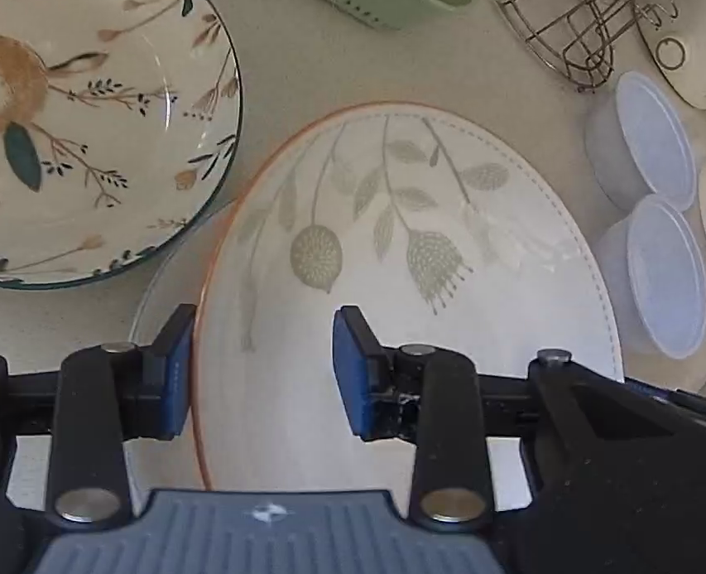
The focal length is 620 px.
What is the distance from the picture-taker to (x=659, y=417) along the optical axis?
0.084 meters

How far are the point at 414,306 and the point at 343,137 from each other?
0.220 feet

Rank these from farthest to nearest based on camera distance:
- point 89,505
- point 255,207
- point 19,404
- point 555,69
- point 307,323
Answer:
point 555,69
point 307,323
point 255,207
point 19,404
point 89,505

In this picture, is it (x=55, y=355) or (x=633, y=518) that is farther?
(x=55, y=355)

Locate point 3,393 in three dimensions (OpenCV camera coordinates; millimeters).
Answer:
(-53, 19, 85)

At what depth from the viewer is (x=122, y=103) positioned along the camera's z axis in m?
0.253

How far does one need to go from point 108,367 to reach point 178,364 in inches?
0.75

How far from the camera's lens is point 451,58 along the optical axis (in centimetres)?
39.1

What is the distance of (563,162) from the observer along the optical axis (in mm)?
432

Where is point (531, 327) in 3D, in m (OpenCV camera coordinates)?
(0.068, 0.017, 0.229)

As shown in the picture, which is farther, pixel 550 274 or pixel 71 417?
pixel 550 274

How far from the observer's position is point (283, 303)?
0.607 feet

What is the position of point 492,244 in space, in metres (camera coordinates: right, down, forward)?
(0.051, -0.014, 0.224)

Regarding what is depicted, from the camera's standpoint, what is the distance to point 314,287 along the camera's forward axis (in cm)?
19.4

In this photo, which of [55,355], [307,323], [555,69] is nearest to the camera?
[307,323]

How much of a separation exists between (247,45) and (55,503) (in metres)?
0.287

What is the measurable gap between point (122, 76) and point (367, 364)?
0.206m

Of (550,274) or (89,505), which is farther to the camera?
(550,274)

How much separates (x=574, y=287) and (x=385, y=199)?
0.083 m

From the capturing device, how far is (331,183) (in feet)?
0.614

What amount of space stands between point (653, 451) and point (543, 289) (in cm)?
15.9

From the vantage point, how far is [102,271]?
0.212 metres

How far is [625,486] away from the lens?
2.66 inches
